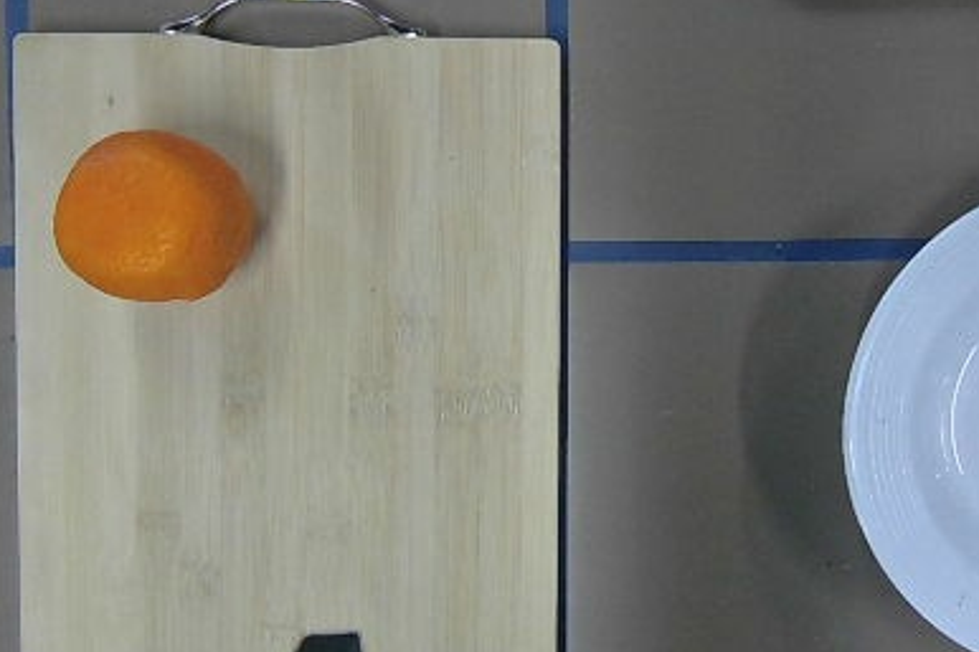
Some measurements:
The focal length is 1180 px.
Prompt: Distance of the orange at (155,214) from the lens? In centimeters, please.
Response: Approximately 45.7 centimeters.

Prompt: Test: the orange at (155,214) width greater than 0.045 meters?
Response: Yes

